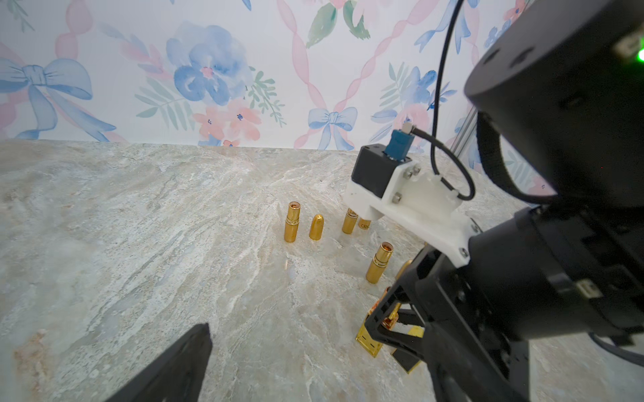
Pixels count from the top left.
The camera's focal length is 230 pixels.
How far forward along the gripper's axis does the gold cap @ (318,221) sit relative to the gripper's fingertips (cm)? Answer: About 22.8 centimetres
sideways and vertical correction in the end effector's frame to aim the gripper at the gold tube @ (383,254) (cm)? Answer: Right: 8.2 centimetres and down: 9.3 centimetres
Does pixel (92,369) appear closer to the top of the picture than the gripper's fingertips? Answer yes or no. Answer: No
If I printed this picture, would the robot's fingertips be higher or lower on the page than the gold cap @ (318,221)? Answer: Lower
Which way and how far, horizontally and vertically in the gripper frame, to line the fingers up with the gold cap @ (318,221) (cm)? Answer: Right: 0.2 centimetres and down: 8.7 centimetres
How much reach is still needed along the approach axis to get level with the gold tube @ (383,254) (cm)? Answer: About 16.3 centimetres
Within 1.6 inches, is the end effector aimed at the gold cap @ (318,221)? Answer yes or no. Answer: No
